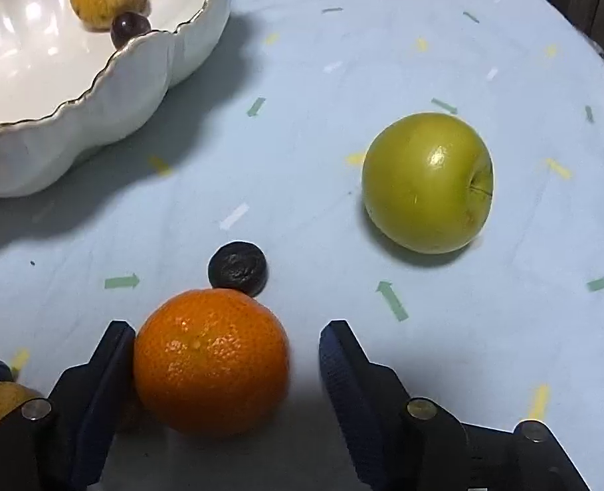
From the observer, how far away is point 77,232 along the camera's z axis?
0.528ft

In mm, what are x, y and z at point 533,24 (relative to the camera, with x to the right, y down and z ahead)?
(179, -154, 234)

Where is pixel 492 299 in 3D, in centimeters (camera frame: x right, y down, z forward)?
(7.0, 2.0, 13.7)

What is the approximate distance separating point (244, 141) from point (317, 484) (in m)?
0.146

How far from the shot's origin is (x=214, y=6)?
0.150 metres

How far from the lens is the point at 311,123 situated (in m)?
0.189

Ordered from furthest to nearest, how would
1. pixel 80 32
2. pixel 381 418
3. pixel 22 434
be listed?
pixel 80 32
pixel 381 418
pixel 22 434

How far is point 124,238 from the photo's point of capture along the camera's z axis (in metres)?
0.159

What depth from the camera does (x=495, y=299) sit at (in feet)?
0.449

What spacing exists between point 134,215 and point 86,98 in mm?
59

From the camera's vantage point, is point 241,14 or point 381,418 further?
point 241,14

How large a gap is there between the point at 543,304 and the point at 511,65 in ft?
0.506

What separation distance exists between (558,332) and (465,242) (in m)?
0.051

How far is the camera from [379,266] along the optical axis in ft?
0.485

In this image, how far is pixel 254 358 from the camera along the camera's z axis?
4.00 inches

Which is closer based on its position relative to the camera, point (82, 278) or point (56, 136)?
point (56, 136)

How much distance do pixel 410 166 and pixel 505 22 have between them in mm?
212

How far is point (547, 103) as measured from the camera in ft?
0.625

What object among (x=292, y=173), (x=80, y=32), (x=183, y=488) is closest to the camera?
(x=183, y=488)

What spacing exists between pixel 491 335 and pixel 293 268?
0.076m

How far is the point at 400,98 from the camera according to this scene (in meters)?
0.197

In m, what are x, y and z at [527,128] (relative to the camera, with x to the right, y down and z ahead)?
(0.118, -0.056, 0.181)

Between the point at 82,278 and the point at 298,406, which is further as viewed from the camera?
the point at 82,278
